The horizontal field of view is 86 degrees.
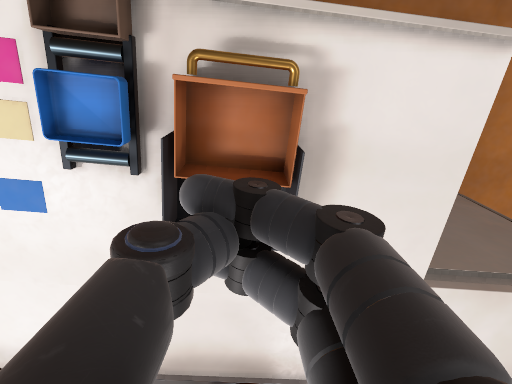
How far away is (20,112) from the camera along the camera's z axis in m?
0.49

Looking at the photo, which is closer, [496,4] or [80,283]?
[80,283]

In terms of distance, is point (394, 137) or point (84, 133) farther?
point (394, 137)

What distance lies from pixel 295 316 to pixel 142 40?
51.2cm

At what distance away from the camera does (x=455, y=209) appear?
1195 mm

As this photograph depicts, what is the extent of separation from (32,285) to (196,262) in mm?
751

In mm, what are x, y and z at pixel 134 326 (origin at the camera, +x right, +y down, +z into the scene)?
(-28, 31, 63)

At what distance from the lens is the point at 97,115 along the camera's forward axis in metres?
0.47

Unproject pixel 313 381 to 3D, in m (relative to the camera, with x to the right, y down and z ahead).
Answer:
(0.017, 0.055, 0.080)

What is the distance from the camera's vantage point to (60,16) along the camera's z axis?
1.455 ft

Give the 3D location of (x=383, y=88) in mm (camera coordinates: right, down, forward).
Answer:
(234, -190, 504)

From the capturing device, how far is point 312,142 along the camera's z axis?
0.54m

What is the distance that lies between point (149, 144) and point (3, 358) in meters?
0.71

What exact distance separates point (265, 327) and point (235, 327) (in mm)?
77

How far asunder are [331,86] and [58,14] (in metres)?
0.47

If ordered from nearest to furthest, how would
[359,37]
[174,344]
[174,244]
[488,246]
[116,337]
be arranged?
[116,337]
[174,244]
[359,37]
[174,344]
[488,246]

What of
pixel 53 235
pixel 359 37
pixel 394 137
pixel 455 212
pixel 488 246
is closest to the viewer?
pixel 359 37

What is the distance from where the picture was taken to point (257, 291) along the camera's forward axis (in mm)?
116

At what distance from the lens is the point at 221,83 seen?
406 millimetres

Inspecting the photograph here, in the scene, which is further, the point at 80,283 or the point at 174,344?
the point at 174,344

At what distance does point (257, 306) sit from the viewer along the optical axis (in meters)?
0.68

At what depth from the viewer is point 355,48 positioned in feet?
1.57

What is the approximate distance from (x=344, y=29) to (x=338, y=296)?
0.52 m
